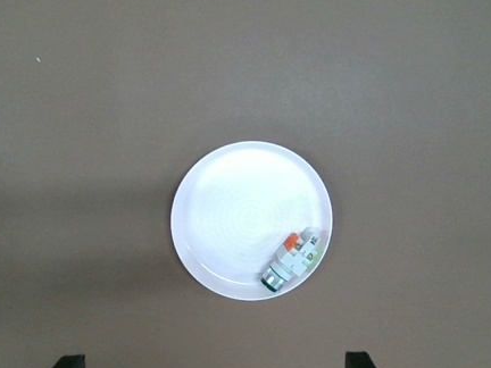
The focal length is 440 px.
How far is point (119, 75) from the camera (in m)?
0.489
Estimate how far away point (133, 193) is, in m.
0.507
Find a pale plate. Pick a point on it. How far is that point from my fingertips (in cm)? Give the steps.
Where the fingertips would meet: at (215, 361), depth ~ 16.4 cm
Pale plate: at (250, 194), depth ~ 51.1 cm
Forward = object depth - fingertip depth = 51.1 - 16.4 = 34.7 cm
Right of the fingertips ~ 1.8 cm
Down from the fingertips ~ -6.8 cm
Distance = sqrt(forward**2 + right**2 + down**2) = sqrt(34.7**2 + 1.8**2 + (-6.8)**2) = 35.4 cm
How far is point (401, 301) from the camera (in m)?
0.542
